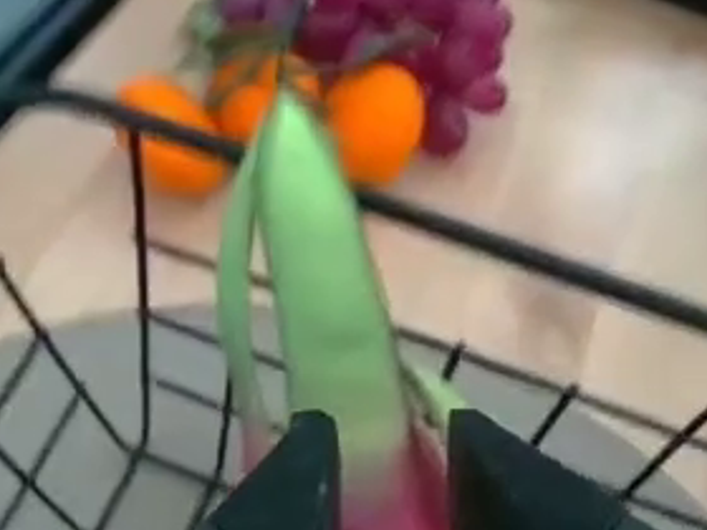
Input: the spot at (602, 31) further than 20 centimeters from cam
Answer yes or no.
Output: Yes
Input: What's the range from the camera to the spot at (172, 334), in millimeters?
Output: About 276 millimeters from the camera.
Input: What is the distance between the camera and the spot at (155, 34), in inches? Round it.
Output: About 14 inches.
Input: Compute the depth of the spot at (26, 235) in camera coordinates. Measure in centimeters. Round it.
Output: 29 centimeters or so.
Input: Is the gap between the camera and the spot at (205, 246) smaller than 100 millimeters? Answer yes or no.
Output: No
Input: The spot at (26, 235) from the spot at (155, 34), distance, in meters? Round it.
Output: My estimate is 0.12 meters.
